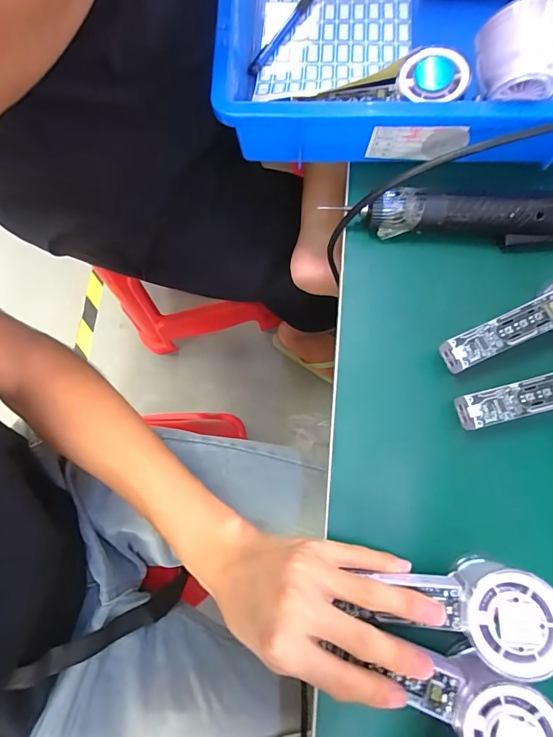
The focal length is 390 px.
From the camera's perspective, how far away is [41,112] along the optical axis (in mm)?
328

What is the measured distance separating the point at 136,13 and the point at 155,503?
42.2 centimetres

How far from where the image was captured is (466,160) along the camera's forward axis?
352mm

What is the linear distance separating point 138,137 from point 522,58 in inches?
13.41

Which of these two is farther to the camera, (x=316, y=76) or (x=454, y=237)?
(x=316, y=76)

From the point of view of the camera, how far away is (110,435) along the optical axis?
327mm

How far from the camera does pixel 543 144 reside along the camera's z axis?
0.32 meters

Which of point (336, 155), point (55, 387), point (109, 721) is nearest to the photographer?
point (55, 387)

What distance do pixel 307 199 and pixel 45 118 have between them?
29.6 cm

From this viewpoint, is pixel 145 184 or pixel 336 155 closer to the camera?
pixel 336 155

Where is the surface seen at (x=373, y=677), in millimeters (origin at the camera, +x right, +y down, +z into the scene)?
(59, 187, 241)

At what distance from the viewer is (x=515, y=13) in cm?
27.2

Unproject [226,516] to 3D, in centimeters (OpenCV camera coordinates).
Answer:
(-3.9, 11.6, 31.0)

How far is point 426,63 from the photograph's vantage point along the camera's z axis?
31.2 centimetres

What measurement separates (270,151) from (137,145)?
0.15 m

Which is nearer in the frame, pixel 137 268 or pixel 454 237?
pixel 454 237

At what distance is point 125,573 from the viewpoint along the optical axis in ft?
1.45

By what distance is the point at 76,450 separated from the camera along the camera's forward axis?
1.059 feet

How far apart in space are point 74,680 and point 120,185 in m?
0.53

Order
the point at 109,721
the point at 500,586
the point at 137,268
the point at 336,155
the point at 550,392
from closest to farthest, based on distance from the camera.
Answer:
the point at 500,586
the point at 550,392
the point at 336,155
the point at 109,721
the point at 137,268

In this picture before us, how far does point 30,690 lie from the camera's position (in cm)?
35.3

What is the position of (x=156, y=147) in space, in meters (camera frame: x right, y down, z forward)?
(-0.128, -0.237, 0.410)

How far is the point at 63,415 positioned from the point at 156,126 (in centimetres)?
29.7
